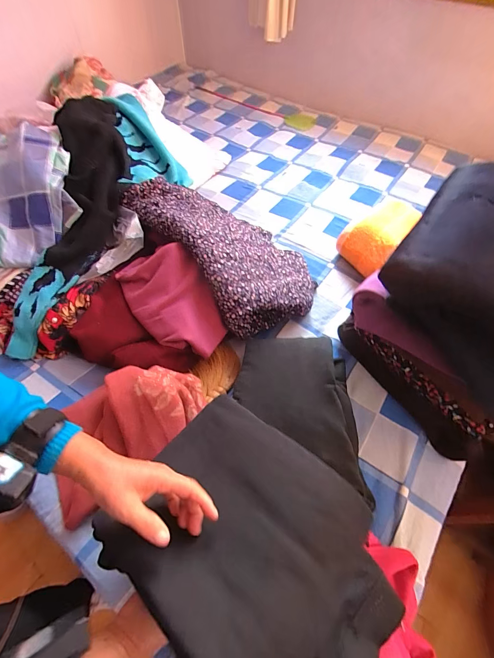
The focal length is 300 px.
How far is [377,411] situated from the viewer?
2.173 feet

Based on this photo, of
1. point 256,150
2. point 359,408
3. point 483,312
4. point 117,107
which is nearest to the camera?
point 483,312

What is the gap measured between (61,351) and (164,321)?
0.270 m

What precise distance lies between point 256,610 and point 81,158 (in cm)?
100.0

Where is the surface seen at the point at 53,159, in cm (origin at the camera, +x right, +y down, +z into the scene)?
(-49.0, -43.0, 76.6)

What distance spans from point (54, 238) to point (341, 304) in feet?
2.526

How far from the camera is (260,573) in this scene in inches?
11.91

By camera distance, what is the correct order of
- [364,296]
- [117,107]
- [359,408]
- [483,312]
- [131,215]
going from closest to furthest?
[483,312] < [364,296] < [359,408] < [131,215] < [117,107]

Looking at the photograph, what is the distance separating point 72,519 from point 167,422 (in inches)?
9.29

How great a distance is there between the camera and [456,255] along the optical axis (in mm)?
434

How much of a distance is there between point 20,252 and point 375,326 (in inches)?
33.79

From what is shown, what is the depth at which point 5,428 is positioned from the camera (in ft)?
1.036

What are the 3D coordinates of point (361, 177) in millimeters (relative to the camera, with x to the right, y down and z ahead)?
(430, -570, 1138)

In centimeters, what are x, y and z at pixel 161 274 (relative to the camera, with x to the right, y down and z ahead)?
(-19.8, -12.4, 69.5)

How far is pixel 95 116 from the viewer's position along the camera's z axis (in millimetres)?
812

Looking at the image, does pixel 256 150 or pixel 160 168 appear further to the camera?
pixel 256 150

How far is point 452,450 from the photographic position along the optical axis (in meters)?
0.592

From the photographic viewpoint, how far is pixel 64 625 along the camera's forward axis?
292mm

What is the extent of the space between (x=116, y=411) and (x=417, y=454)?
60.2 centimetres

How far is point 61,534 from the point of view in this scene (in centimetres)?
53.1

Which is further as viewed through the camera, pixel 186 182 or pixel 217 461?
pixel 186 182

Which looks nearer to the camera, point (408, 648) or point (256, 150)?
point (408, 648)

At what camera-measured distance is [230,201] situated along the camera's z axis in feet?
3.506
